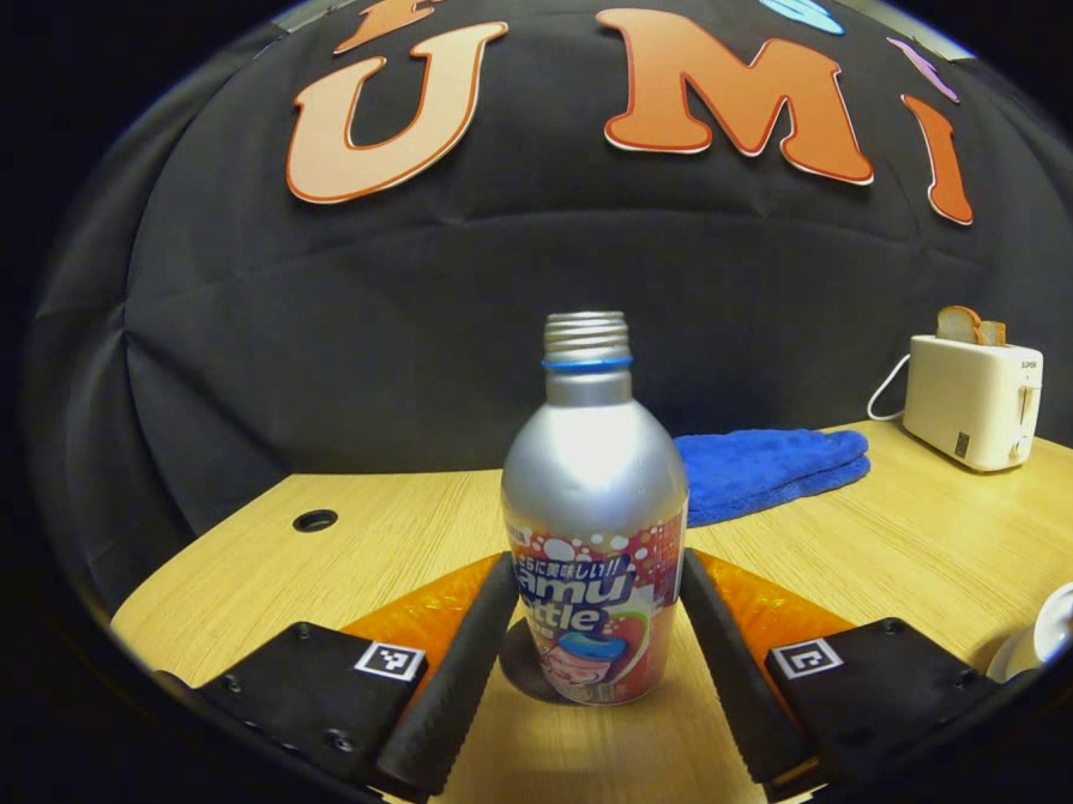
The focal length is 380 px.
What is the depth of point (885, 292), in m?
0.40
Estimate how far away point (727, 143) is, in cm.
30.8
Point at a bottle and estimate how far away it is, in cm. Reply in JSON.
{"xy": [594, 524], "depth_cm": 9.1}
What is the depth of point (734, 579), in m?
0.11
